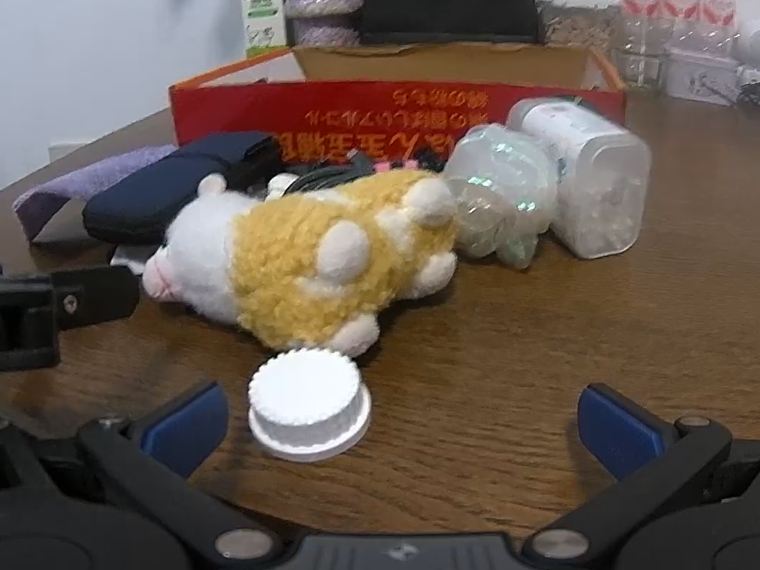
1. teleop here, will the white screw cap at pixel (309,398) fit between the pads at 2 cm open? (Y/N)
N
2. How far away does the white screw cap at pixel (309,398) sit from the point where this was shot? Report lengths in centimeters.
16.3 cm
